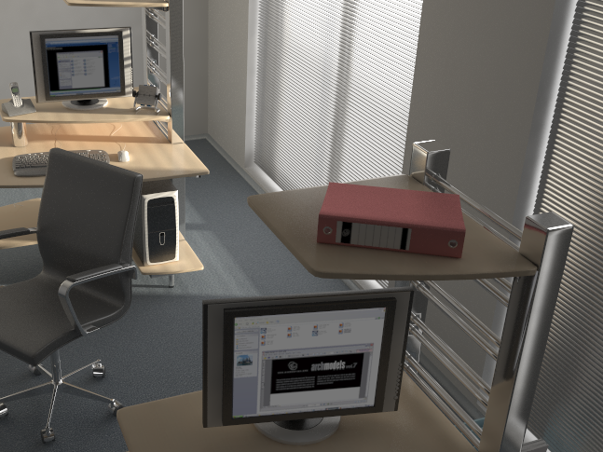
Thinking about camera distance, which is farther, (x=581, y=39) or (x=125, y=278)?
(x=125, y=278)

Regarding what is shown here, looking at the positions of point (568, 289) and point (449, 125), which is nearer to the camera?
point (568, 289)

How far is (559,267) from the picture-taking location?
1.87m

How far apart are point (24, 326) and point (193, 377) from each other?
0.93 meters

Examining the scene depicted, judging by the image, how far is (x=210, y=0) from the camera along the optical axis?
6070 mm

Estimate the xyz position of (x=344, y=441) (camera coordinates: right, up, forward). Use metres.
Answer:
(0.11, -0.56, 2.16)

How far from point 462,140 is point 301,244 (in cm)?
180

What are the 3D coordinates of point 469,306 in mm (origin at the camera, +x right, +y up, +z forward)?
(721, -347, 3626)

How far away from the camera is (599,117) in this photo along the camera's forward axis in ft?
9.49

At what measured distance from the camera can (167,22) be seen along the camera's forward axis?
416 centimetres

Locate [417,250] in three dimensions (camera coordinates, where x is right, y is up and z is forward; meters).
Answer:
(0.26, -0.05, 1.86)

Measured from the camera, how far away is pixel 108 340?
401 cm

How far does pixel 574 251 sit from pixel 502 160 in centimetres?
45

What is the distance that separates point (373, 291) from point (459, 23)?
5.72 feet

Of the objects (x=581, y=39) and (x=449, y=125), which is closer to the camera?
(x=581, y=39)

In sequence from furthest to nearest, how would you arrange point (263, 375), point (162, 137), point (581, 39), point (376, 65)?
point (162, 137), point (376, 65), point (581, 39), point (263, 375)

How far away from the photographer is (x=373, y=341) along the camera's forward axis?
2076 mm

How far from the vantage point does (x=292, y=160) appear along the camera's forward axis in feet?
17.4

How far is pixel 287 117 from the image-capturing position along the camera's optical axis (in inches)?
207

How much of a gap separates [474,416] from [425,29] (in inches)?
66.6

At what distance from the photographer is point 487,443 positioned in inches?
83.4

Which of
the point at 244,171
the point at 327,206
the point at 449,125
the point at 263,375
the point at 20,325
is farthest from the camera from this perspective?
the point at 244,171

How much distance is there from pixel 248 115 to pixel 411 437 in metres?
3.86
